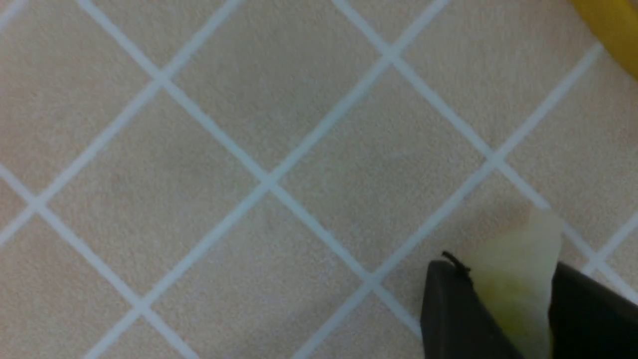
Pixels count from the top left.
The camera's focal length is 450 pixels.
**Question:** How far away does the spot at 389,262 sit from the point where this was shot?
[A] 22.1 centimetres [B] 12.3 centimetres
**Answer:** B

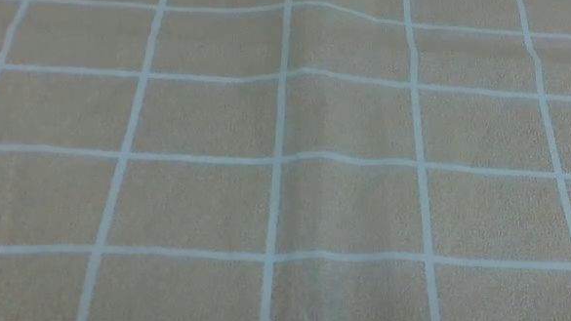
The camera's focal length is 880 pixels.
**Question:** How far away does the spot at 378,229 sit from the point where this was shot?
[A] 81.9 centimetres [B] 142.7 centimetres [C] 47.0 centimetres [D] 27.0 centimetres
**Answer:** D

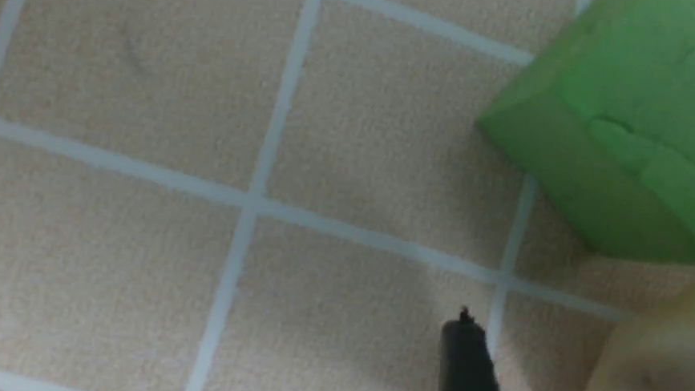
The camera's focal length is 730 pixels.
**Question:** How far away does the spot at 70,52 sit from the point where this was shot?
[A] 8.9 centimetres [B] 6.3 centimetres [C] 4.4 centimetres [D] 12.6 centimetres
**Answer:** D

